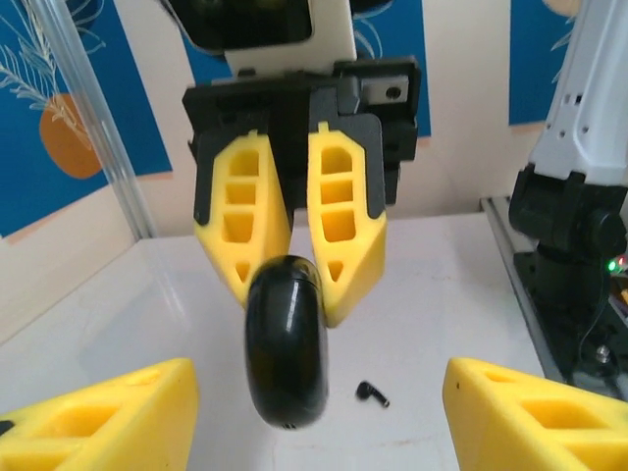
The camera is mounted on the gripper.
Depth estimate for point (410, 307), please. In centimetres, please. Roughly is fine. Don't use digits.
Forty-six centimetres
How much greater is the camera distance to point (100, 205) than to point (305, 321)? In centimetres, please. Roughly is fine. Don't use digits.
Seventy centimetres
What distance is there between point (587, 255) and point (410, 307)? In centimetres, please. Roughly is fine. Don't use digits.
Nineteen centimetres
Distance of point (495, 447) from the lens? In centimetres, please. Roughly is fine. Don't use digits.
Seven centimetres
